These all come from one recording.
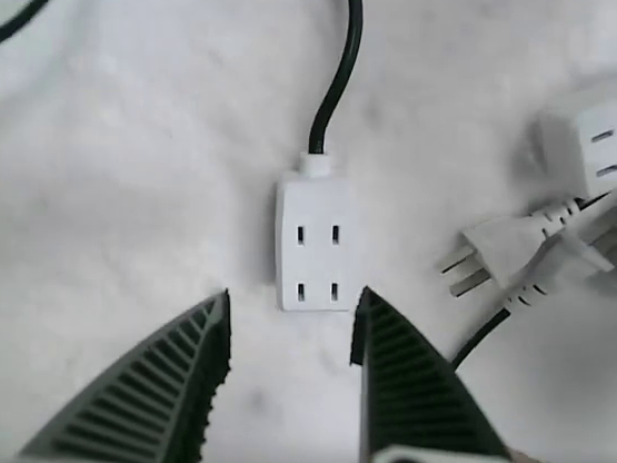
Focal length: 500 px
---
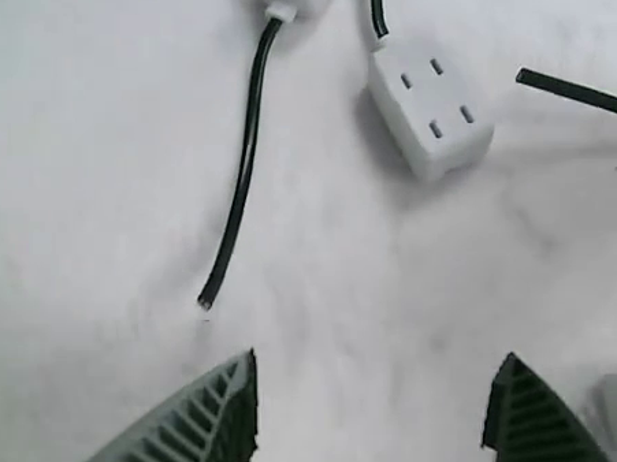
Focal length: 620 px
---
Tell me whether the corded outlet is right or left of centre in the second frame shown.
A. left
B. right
B. right

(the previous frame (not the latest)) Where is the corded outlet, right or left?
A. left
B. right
B. right

